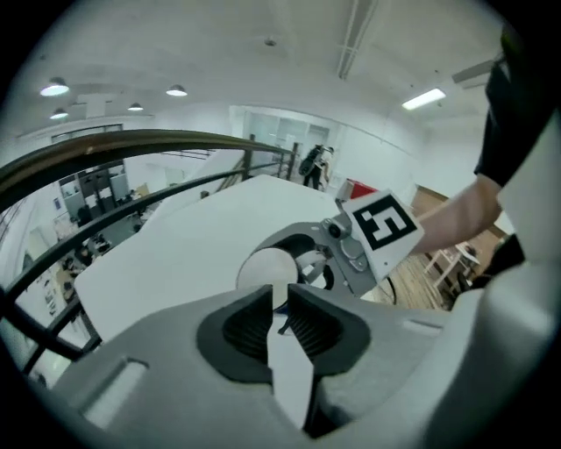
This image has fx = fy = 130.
how far away is the spot at column 212, row 240 from the camera in this shot
Round it.
31 centimeters
how far away is the spot at column 183, row 265 from the camera in this shot
Round it.
22 centimeters
how far away is the spot at column 288, row 269 from the camera in this shot
Round it.
14 centimeters
how far away is the spot at column 375, row 222 from the camera in this shot
Round it.
13 centimeters
how far away is the spot at column 354, row 191 from the camera in this shot
Round it.
299 centimeters
